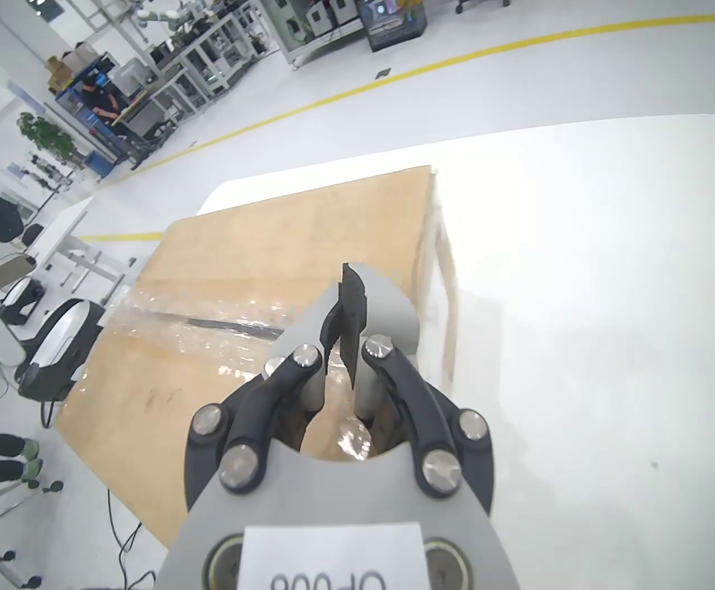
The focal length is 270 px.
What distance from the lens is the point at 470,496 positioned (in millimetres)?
55

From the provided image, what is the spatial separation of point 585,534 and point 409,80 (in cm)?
234.5

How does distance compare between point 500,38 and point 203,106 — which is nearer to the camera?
point 500,38

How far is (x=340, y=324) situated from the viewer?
111mm

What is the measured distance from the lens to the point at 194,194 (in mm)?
2478

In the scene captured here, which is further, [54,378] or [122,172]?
[122,172]

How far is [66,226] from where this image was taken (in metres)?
1.498

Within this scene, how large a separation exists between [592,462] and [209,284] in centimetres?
32.0

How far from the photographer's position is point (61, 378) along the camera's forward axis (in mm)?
1531

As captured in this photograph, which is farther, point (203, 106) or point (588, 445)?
point (203, 106)

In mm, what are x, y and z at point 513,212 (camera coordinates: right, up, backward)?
(194, 84, -304)

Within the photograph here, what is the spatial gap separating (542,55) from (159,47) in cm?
518.1

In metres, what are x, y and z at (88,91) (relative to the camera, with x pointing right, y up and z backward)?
(-4.348, 3.246, -4.093)

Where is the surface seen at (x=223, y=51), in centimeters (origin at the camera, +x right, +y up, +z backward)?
(-188.4, 354.6, -386.8)

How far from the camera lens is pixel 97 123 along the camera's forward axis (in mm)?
4241

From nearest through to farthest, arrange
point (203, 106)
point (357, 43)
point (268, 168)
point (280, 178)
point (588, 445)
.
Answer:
1. point (588, 445)
2. point (280, 178)
3. point (268, 168)
4. point (357, 43)
5. point (203, 106)

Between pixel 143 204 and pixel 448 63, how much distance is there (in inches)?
132.73

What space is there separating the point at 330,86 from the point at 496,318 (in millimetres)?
2808

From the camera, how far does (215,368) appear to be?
16.1 centimetres

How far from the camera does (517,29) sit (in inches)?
62.43

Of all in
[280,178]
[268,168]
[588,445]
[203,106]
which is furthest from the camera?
[203,106]

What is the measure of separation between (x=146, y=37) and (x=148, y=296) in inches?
245.59

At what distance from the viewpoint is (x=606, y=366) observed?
0.200m
